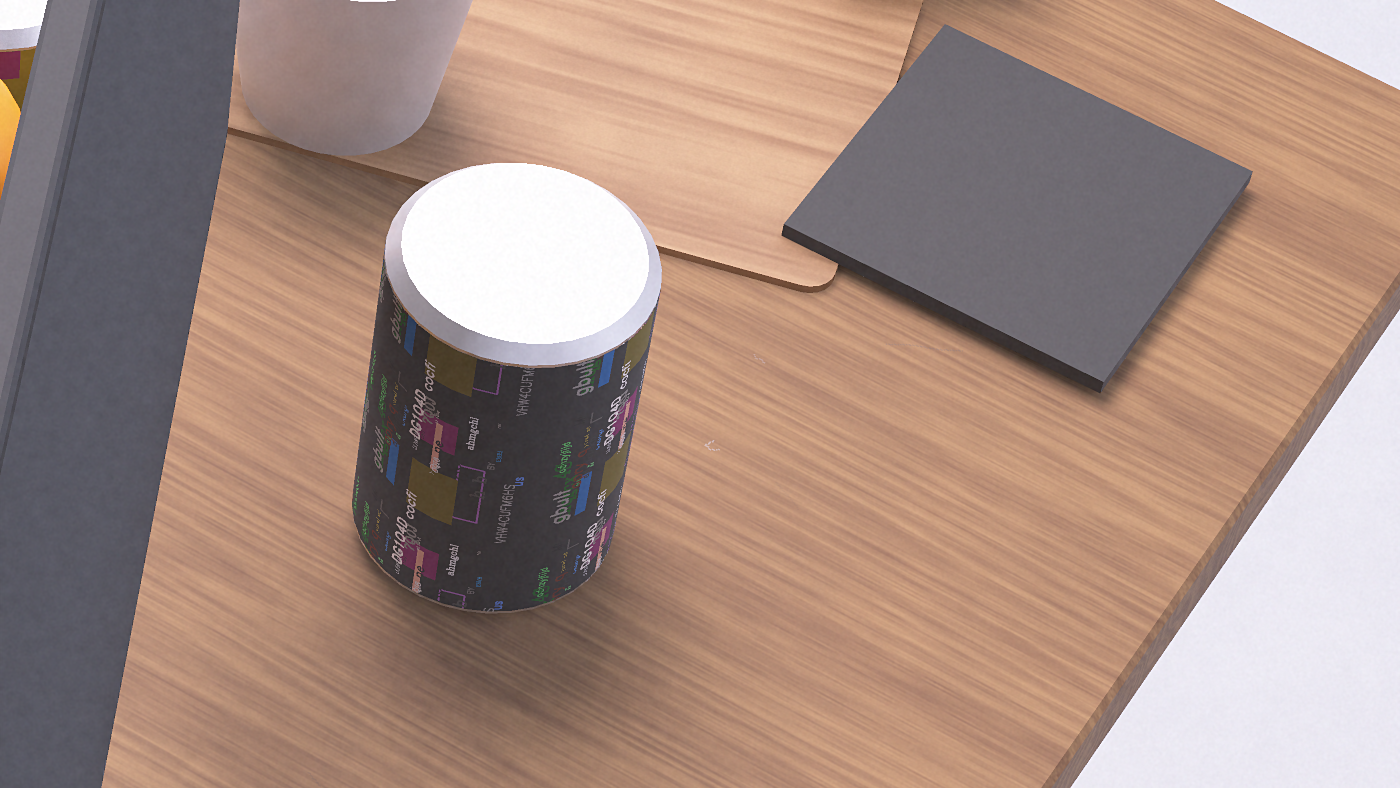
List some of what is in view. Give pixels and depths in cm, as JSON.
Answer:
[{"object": "can", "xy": [503, 385], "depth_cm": 127.4}]

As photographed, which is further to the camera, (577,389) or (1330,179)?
(1330,179)

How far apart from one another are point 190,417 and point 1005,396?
23.9 centimetres

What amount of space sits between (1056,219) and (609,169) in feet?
0.45

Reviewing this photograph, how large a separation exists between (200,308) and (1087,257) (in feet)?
0.88

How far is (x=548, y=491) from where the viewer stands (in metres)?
1.31

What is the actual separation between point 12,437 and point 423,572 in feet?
1.92

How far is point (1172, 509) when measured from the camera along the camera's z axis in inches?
55.51

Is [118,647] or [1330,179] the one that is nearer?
[118,647]

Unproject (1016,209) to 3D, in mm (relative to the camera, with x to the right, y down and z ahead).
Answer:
(96, -56, 1472)

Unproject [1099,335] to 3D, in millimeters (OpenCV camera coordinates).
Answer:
(118, -17, 1442)

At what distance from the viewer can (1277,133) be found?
1.52 m

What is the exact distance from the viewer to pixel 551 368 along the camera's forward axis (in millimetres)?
1270

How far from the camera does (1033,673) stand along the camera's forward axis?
4.466 ft

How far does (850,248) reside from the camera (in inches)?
57.15

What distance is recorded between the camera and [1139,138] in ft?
4.92

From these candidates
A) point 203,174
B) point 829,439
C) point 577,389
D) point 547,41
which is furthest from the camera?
point 547,41

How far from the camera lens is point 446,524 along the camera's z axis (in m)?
1.32
